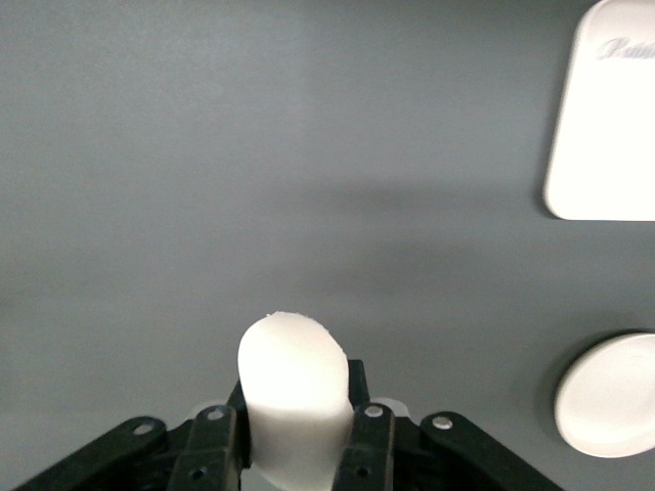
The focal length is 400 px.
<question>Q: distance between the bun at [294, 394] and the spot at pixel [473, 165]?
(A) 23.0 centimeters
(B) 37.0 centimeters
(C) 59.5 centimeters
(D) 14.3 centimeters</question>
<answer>B</answer>
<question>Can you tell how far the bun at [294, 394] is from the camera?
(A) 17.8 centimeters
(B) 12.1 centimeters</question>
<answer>B</answer>
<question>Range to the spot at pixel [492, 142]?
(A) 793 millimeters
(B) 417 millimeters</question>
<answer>B</answer>
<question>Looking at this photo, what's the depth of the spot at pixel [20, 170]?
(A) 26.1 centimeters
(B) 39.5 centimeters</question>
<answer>B</answer>
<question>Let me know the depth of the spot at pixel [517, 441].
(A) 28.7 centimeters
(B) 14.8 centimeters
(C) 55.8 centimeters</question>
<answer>C</answer>
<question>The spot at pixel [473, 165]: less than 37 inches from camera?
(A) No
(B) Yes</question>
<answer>B</answer>
